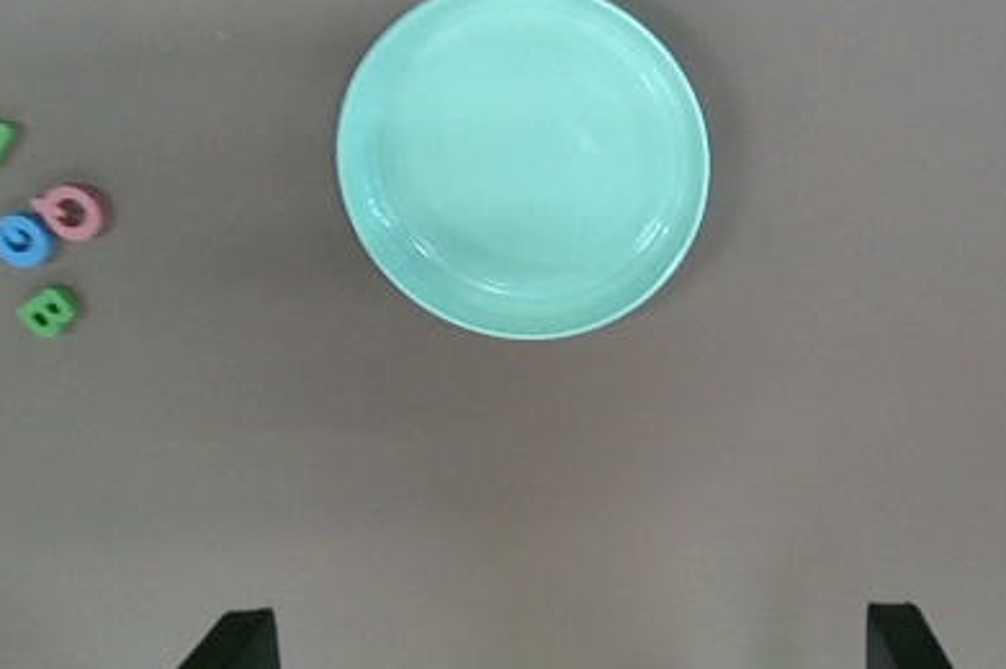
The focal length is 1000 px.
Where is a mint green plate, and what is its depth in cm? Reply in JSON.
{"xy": [526, 160], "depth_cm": 55.1}
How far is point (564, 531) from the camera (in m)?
0.640
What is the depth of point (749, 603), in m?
0.657
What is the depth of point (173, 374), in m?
0.606
